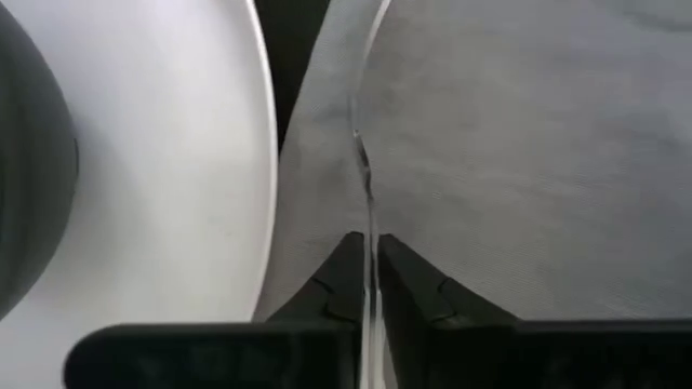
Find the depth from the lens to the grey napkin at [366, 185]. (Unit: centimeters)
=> 11.5cm.
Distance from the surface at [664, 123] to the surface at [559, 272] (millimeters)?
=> 47mm.
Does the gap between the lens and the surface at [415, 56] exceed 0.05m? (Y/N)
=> Y.
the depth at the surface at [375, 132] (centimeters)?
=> 11.3cm.
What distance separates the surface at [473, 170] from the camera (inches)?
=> 4.2in.
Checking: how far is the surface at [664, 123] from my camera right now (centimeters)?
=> 9.0cm.
